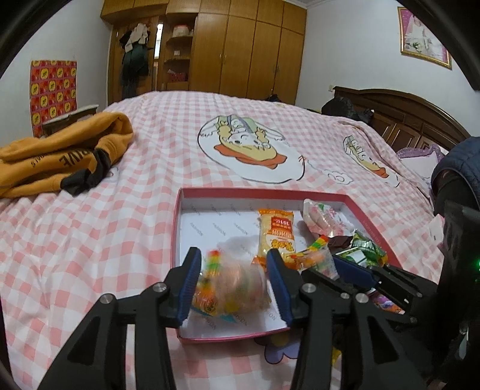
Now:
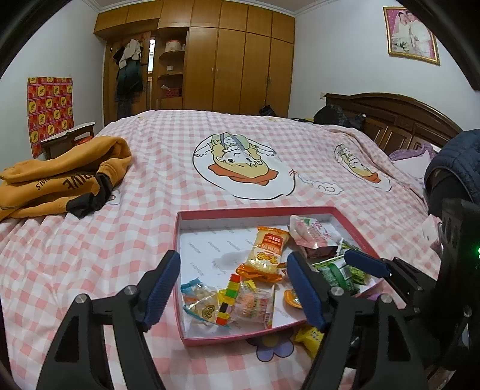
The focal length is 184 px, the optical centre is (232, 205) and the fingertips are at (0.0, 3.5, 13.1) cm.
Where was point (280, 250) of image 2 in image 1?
[292, 234]
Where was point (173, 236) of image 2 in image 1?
[173, 215]
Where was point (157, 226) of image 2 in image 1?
[156, 204]
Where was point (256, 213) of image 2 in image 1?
[265, 195]
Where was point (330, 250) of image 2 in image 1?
[344, 240]
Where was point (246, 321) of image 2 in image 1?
[255, 318]
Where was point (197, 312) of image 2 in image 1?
[198, 305]
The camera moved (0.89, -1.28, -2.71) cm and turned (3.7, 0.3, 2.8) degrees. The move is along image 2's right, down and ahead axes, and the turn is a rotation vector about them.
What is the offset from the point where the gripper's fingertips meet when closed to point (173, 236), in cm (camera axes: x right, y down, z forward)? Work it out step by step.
Same point in image 1: (173, 215)
Lens distortion: small
Corrected for the turn = (173, 215) rotated by (-3.7, -0.3, -2.8) degrees = (172, 230)
Shift in y = 230 - 236 = -6 px, too small to triangulate
Depth ~ 20.9 cm
Right of the camera ~ -6.9 cm
Down from the camera ~ 3.7 cm
Offset = (right, down, depth) - fingertips = (-6.9, 3.7, 20.9) - (0.0, 3.5, 13.1) = (-6.9, 0.2, 7.8) cm
Would the fingertips close on that exact spot? no
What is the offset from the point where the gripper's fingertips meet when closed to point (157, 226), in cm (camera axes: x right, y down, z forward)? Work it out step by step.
Same point in image 1: (156, 204)
Lens distortion: small
Corrected for the turn = (156, 204) rotated by (-3.7, -0.3, -2.8) degrees = (155, 220)
Shift in y = 220 - 226 = -6 px, too small to triangulate
Depth ~ 25.9 cm
Right of the camera ~ -11.2 cm
Down from the camera ~ 3.1 cm
Offset = (right, down, depth) - fingertips = (-11.2, 3.1, 25.9) - (0.0, 3.5, 13.1) = (-11.2, -0.4, 12.8) cm
Would the fingertips close on that exact spot? no
